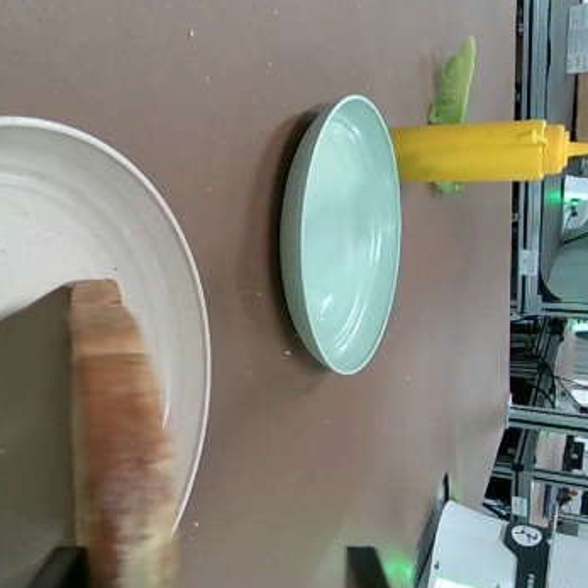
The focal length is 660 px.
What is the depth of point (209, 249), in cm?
35.6
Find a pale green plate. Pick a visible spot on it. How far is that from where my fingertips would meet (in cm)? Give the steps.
Where the fingertips would meet: pixel (216, 576), depth ≈ 16.4 cm
Pale green plate: pixel (341, 202), depth ≈ 49.4 cm
Ahead = object depth - fingertip depth = 49.4 - 16.4 = 33.0 cm
Right of the fingertips ≈ 7.3 cm
Down from the fingertips ≈ -15.6 cm
Distance = sqrt(ahead^2 + right^2 + down^2) = sqrt(33.0^2 + 7.3^2 + (-15.6)^2) = 37.2 cm
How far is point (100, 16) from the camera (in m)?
0.270
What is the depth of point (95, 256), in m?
0.266
